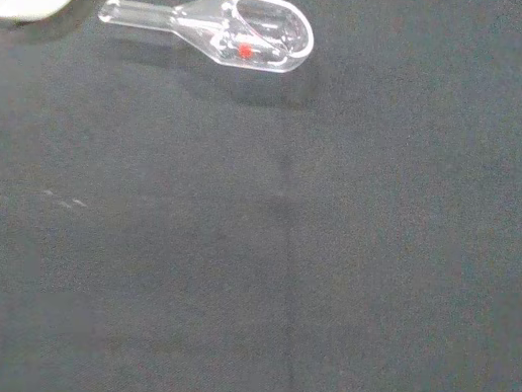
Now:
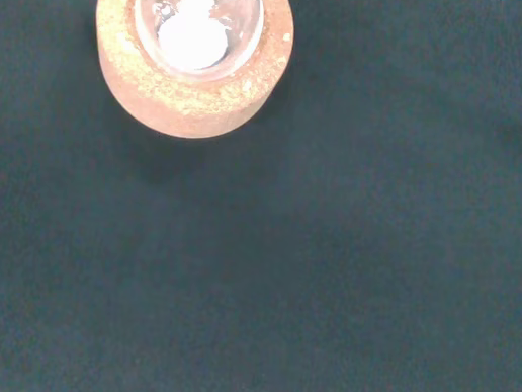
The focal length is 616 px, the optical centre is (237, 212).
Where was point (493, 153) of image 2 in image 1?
out of view
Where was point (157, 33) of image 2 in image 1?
out of view
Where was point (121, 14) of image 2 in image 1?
out of view
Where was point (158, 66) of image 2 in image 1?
out of view
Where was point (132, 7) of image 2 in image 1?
out of view
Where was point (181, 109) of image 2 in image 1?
out of view
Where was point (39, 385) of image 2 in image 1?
out of view
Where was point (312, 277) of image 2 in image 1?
out of view
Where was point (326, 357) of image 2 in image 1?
out of view
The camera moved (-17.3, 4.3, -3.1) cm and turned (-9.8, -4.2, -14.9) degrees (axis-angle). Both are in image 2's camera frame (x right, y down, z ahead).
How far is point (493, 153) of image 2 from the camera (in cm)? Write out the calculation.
Match in image 1: out of view, so can't triangulate
Depth: about 29.0 cm
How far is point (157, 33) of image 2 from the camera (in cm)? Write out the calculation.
Match in image 1: out of view, so can't triangulate
Depth: about 23.4 cm
